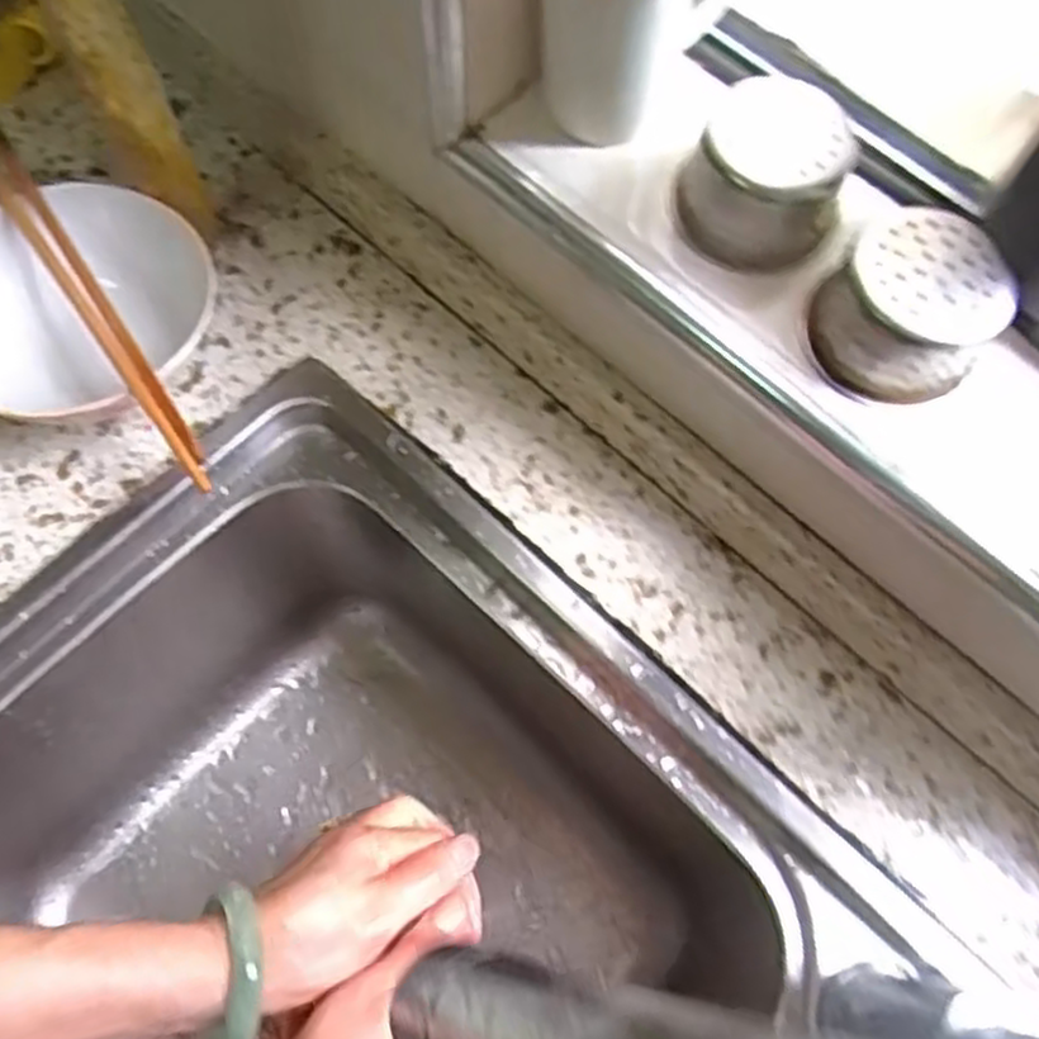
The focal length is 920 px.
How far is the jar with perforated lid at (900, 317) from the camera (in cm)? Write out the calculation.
Endpoints: (979, 226), (841, 385)
Actual span ~ 8.4 cm
Span in pixels = sqrt((979 - 841)**2 + (385 - 226)**2) = 211 px
Depth = focal length * actual span / span in pixels = 920 * 8.4 / 211 = 36.6 cm
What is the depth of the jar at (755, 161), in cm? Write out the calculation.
Endpoints: (818, 88), (720, 262)
Actual span ~ 8.5 cm
Span in pixels = sqrt((818 - 720)**2 + (262 - 88)**2) = 200 px
Depth = focal length * actual span / span in pixels = 920 * 8.5 / 200 = 39.1 cm
